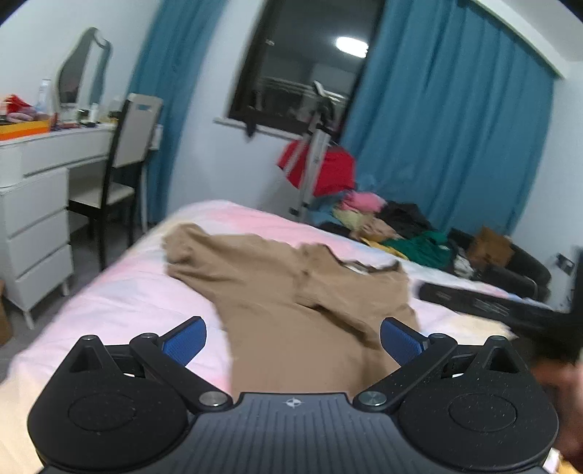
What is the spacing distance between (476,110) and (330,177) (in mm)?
1179

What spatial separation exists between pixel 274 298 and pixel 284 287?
0.033 meters

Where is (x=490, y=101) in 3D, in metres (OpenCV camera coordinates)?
(1.329, -1.001, 1.247)

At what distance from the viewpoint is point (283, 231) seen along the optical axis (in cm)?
63.4

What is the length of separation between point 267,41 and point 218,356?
6.196 ft

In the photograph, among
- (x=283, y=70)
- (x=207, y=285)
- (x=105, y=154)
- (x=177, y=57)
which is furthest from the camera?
(x=283, y=70)

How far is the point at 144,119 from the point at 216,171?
68.8 centimetres

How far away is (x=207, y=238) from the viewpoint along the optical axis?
440 mm

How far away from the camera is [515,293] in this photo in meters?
1.083

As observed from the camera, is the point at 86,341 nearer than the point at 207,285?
Yes

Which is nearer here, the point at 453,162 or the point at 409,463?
the point at 409,463

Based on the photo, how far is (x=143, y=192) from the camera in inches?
59.74

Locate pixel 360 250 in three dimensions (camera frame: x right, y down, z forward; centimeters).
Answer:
(17.9, -0.2, 69.1)

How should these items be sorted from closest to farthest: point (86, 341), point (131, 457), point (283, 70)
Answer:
point (131, 457) < point (86, 341) < point (283, 70)

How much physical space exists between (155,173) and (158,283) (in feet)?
5.055

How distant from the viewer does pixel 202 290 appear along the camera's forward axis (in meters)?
0.368

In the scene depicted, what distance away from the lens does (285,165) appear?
4.378ft

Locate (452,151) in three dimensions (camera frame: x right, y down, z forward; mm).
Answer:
(1050, -656, 1470)

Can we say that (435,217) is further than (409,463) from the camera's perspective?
Yes

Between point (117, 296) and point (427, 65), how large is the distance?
1846 mm

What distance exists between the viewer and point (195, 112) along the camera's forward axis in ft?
4.981

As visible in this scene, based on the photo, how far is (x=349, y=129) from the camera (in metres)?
1.434

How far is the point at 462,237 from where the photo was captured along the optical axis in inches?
65.32
